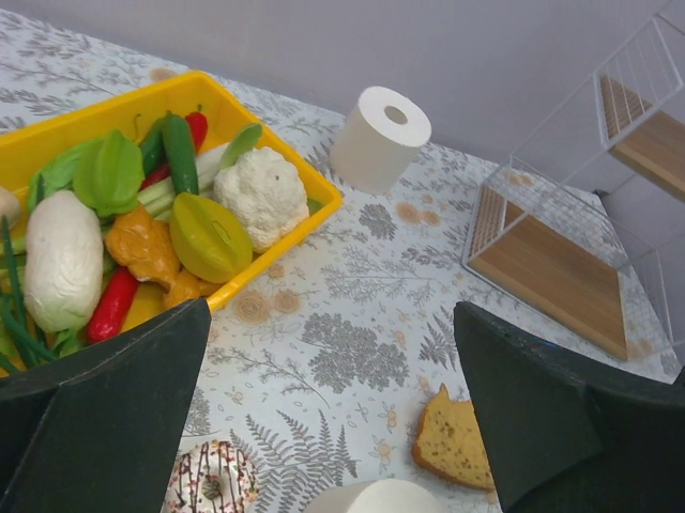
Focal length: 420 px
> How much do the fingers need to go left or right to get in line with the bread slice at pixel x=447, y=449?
Right by 11.6 centimeters
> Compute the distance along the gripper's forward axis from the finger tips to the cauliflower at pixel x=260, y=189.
About 24.1 centimeters
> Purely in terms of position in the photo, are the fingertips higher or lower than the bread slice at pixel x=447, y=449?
Higher
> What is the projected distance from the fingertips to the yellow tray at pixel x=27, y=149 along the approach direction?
About 24.0 centimeters
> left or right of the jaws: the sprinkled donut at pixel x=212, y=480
Left
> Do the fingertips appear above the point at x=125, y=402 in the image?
Yes
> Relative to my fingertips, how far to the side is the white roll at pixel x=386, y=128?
Right by 6.6 centimeters
